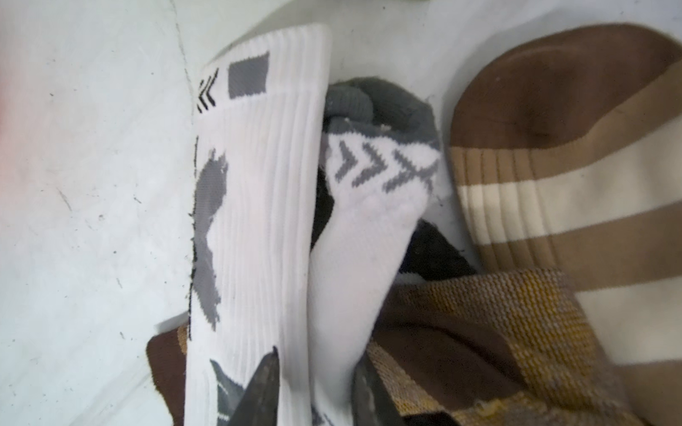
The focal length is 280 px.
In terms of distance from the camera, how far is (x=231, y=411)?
101mm

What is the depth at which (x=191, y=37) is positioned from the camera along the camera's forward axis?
0.459 feet

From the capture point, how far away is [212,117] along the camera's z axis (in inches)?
5.04

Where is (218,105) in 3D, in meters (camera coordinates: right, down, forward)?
(-0.057, -0.046, 0.124)

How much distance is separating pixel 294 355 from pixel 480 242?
8.5cm

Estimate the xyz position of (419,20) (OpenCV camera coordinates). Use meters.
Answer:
(0.034, -0.080, 0.128)

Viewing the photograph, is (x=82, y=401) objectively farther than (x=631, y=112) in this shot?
Yes

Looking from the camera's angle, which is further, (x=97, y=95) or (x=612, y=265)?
(x=97, y=95)

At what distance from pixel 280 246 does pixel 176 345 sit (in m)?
0.102

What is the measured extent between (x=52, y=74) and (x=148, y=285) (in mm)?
131

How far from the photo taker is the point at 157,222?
6.05 inches

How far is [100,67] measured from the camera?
0.147 meters

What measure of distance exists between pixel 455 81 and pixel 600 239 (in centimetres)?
7.6

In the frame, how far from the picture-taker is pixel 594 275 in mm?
104

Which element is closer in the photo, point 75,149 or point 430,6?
point 430,6

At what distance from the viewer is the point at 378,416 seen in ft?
0.224

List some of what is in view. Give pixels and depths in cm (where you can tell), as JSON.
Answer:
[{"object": "tan plaid sock", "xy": [491, 305], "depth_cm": 10.4}, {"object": "brown-striped sock", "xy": [600, 172], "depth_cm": 10.5}, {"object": "white chevron sock", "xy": [363, 226]}]

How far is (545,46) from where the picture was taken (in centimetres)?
10.9
